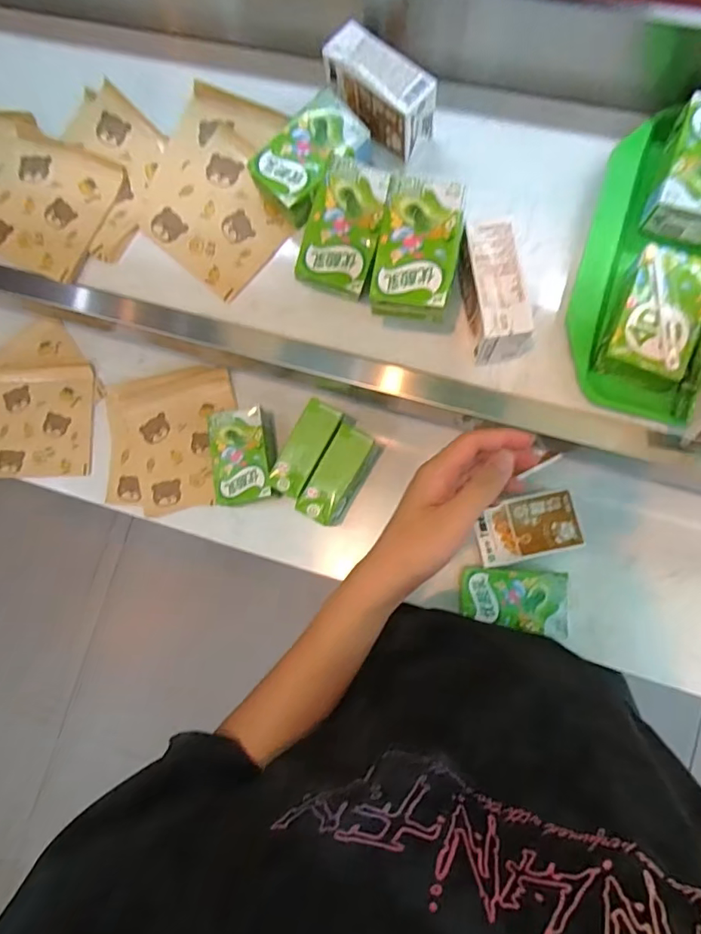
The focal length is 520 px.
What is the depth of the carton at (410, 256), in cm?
44.2
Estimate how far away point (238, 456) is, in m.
0.590
